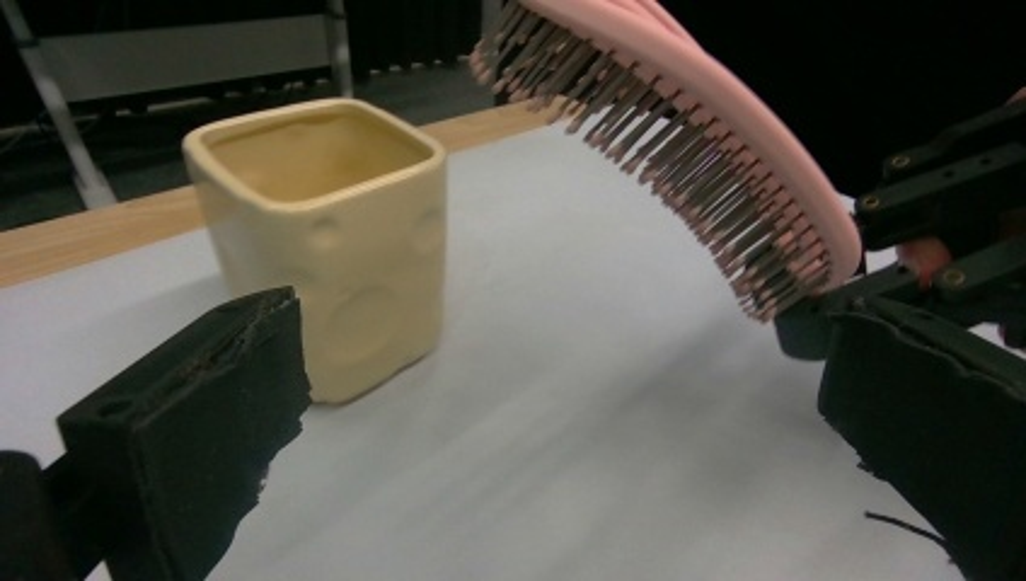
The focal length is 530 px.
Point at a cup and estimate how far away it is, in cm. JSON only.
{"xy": [318, 175], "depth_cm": 25.6}
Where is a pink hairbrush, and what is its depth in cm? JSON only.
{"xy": [770, 202], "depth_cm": 13.2}
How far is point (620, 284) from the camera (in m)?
0.342
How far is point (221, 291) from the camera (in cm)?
29.8
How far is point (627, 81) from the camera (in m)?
0.117
